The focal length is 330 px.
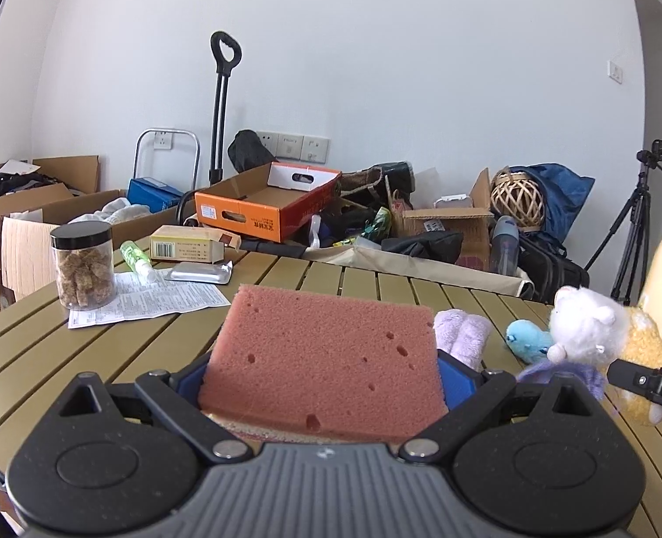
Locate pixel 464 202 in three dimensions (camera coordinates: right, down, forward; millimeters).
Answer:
(392, -195, 889)

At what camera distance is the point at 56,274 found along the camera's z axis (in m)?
0.297

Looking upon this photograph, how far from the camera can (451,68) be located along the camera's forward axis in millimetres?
919

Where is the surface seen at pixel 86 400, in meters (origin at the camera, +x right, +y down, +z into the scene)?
(-0.073, 0.039, 0.071)

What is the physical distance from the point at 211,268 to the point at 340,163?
724mm

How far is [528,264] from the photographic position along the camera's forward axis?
0.656m

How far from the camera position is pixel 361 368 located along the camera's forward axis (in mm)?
118

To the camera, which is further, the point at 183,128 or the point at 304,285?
the point at 183,128

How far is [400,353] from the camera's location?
0.417 feet

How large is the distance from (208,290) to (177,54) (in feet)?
3.594

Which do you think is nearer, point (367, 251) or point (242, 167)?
point (367, 251)

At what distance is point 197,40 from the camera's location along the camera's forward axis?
93.9 centimetres

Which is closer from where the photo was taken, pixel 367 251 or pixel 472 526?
pixel 472 526

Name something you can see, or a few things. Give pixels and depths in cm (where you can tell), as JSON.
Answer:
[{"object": "desk", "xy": [44, 356]}, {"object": "pink sponge", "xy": [323, 356], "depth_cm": 12.1}]

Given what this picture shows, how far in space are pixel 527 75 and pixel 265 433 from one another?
1.328 meters

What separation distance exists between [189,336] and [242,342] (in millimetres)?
228

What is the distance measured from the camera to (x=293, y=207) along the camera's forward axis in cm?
64.2

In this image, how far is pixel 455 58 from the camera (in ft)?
2.969
